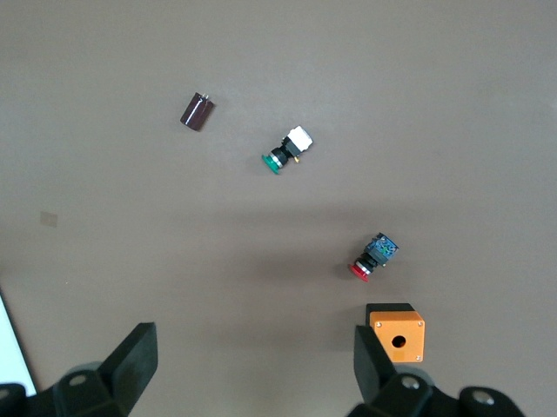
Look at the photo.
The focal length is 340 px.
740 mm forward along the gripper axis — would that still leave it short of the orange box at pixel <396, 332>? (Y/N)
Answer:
N
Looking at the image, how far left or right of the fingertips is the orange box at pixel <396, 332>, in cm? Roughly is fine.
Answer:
right by 19
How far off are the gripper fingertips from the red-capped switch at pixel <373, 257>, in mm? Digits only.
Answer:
407
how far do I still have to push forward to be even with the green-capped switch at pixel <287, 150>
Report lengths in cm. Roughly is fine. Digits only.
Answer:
37
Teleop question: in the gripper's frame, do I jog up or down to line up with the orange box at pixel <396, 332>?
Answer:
down
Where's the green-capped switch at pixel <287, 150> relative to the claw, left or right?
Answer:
right
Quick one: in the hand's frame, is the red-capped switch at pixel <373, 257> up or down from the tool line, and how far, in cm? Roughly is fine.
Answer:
down by 6
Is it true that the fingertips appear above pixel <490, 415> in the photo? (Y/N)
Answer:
Y
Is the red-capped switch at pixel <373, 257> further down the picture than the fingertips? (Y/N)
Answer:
N
